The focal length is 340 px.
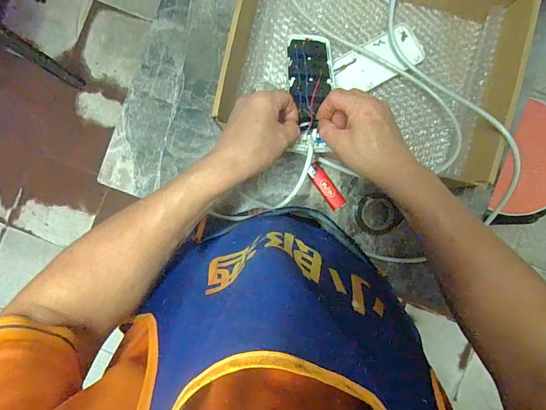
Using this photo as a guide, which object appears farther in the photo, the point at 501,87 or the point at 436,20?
the point at 436,20

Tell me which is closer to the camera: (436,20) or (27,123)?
(436,20)

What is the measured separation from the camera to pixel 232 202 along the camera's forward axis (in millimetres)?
528

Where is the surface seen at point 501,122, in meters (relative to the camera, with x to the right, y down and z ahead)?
(0.296, -0.107, 0.442)

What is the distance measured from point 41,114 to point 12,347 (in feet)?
4.182

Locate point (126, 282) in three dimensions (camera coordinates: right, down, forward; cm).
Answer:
(-13.0, 6.9, 30.0)

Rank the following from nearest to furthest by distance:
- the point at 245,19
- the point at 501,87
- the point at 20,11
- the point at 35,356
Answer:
the point at 35,356 → the point at 501,87 → the point at 245,19 → the point at 20,11

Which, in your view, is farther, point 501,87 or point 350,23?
point 350,23

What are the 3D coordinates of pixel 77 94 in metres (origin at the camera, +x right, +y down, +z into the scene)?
(-0.716, -0.402, 1.235)

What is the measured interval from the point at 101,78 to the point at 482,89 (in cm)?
123.4

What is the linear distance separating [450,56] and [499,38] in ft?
0.203

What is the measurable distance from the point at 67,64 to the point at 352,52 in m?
1.137

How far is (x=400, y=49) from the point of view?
51.5cm

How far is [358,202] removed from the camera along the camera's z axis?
0.532 metres

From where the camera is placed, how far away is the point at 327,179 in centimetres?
52.6

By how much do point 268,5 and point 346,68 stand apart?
148mm

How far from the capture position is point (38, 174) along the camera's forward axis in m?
1.235

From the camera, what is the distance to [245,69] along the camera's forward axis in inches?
19.90

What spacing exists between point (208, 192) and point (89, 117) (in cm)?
114.9

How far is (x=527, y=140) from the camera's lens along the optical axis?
865 mm

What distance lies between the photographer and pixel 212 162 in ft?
1.124

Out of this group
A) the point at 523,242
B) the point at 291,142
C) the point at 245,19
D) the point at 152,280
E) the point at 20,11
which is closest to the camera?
the point at 152,280

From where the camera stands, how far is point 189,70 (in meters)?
0.535
